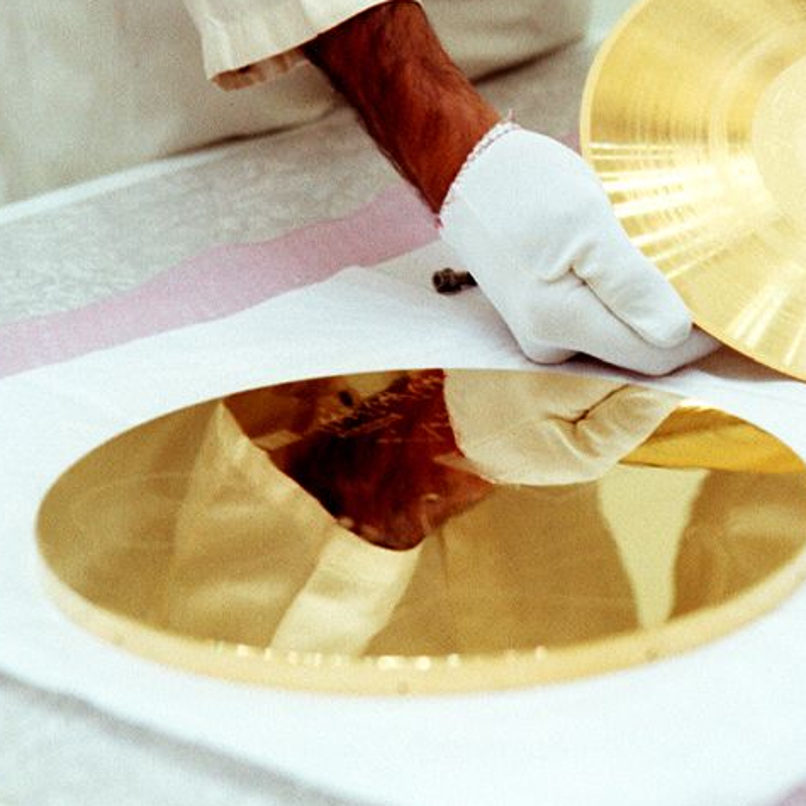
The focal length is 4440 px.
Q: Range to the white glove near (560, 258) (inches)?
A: 73.2 inches
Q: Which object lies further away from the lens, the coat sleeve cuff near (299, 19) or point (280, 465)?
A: The coat sleeve cuff near (299, 19)
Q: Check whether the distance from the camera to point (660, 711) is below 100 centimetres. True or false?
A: False
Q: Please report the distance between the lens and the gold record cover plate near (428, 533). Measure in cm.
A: 168.3 centimetres
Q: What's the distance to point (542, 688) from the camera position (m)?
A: 1.590 metres
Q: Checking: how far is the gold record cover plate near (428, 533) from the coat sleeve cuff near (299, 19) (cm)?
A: 38.4 centimetres
